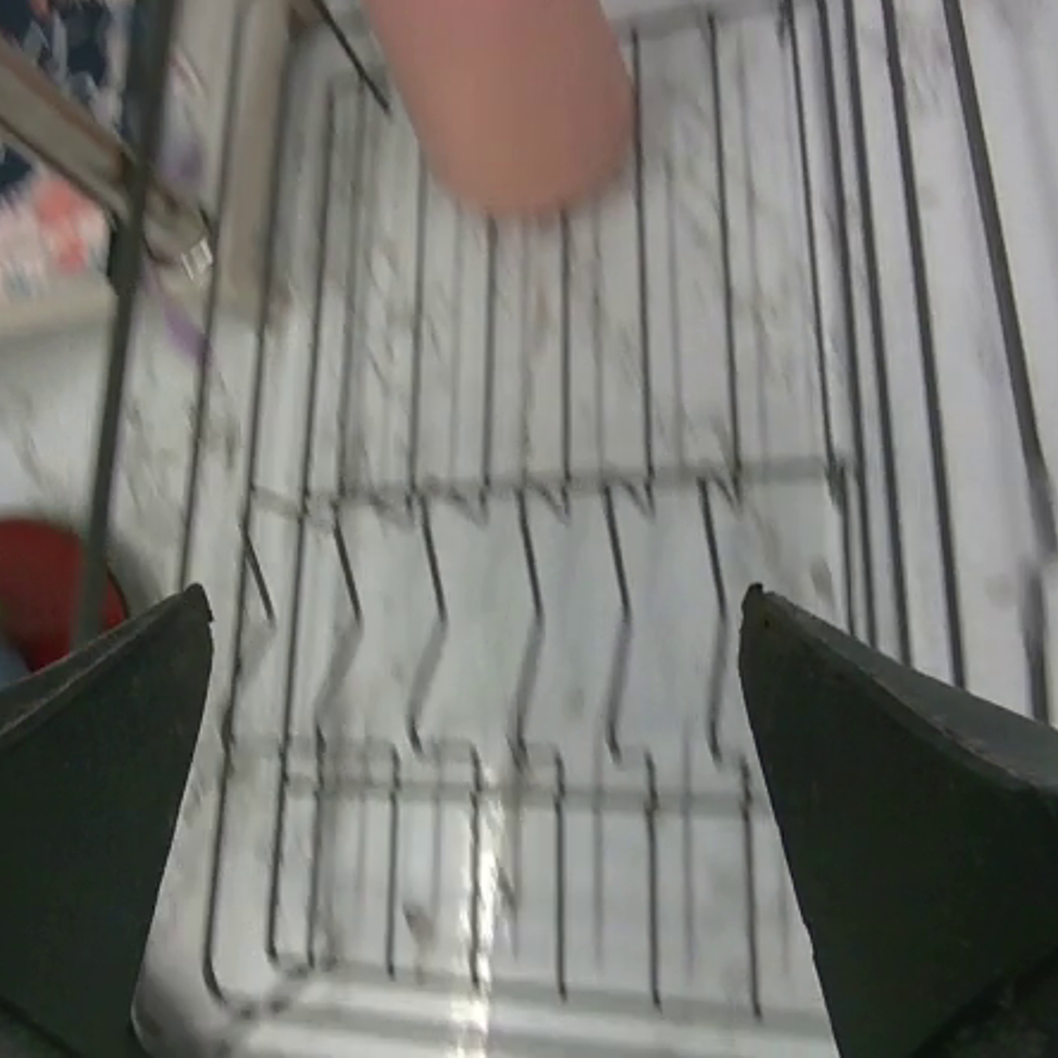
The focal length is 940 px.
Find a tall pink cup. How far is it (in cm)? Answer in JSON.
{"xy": [501, 51], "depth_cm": 29.0}
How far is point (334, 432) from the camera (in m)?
0.40
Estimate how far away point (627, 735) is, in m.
0.33
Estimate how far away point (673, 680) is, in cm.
33.2
